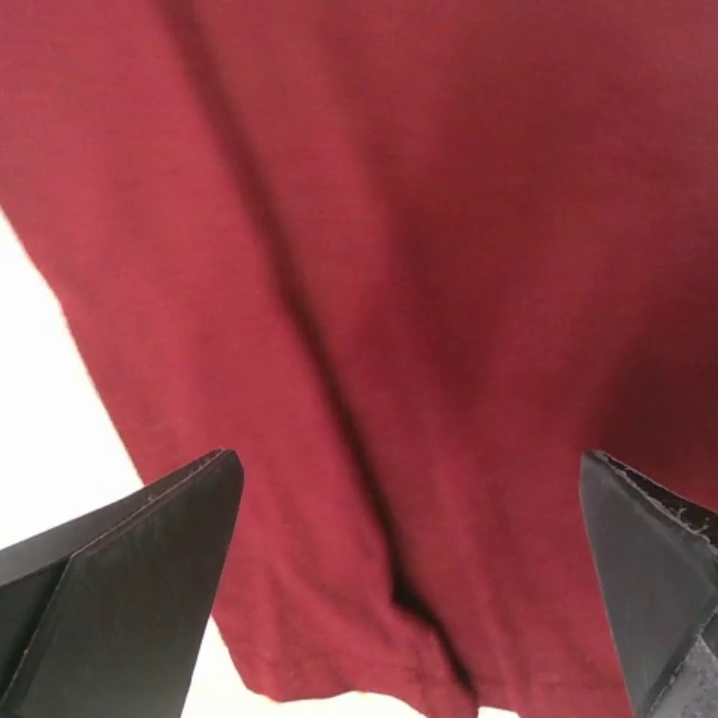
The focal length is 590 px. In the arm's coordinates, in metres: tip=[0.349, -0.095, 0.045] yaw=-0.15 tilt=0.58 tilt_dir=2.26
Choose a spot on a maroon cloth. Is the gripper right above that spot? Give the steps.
Maroon cloth: at (409, 253)
Going straight down, the gripper lands at: (459, 401)
Gap right in the image ≈ -0.015 m
Gap up in the image ≈ 0.043 m
Image right, in the arm's axes = (cos(yaw), sin(yaw)) = (cos(-0.15), sin(-0.15)) = (0.989, -0.149)
Image up, in the arm's axes = (-sin(yaw), cos(yaw)) = (0.149, 0.989)
Move = gap right · image right + gap up · image up = -0.015 · (0.989, -0.149) + 0.043 · (0.149, 0.989) = (-0.008, 0.045) m
Goal = tip + move = (0.349, -0.095) + (-0.008, 0.045) = (0.341, -0.050) m
Distance to move = √((-0.008)² + 0.045²) = 0.046 m
Lined up (within 0.02 m)? 0.046 ≥ 0.02, so no
